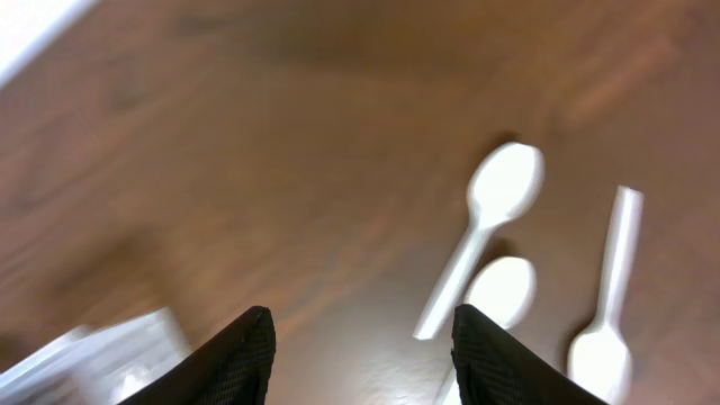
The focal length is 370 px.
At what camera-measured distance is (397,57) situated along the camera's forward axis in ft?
0.954

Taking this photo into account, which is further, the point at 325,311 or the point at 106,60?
the point at 106,60

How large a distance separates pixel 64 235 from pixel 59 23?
0.192m

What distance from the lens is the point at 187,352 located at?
1.039 feet

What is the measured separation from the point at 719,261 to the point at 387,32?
29.9 cm

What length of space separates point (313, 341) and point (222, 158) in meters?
0.172

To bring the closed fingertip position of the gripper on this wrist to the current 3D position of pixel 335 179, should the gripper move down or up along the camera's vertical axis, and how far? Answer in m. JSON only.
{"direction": "up", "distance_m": 0.052}

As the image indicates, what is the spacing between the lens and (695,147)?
264mm

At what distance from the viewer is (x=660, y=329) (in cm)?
26.8

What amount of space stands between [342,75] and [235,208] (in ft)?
0.466

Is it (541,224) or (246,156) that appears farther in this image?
(246,156)

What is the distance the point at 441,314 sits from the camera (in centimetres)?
28.8

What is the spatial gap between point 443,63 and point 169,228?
0.269 meters

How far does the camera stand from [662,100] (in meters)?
0.266

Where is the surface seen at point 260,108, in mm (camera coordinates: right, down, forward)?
(-81, -77, 306)

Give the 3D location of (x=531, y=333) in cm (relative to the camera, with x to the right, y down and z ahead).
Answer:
(13.5, 10.2, 28.0)

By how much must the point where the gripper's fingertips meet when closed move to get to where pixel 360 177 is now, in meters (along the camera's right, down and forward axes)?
(0.003, -0.054, 0.201)

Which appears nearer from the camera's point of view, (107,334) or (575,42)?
(575,42)

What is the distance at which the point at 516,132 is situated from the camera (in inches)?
11.01

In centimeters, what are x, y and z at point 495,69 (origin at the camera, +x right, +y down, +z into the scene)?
(10.7, -10.2, 28.1)

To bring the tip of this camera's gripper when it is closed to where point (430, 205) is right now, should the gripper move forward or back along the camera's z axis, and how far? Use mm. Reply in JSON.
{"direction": "forward", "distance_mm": 194}

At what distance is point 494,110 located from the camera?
282mm

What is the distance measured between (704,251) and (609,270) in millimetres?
66

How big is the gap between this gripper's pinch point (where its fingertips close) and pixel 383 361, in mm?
222

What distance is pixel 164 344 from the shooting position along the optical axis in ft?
1.045
